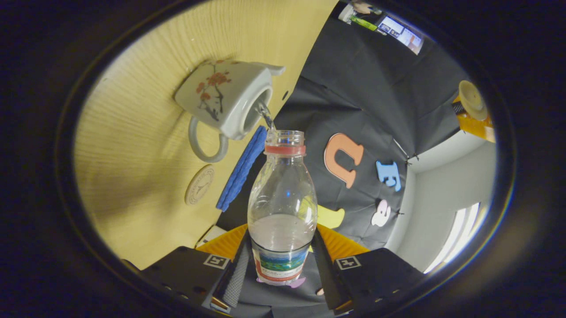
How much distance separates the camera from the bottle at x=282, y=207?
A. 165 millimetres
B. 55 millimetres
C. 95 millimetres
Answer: C
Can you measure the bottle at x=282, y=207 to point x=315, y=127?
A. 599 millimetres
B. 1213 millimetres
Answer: A
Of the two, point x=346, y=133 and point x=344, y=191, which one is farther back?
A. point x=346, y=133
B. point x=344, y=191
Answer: B
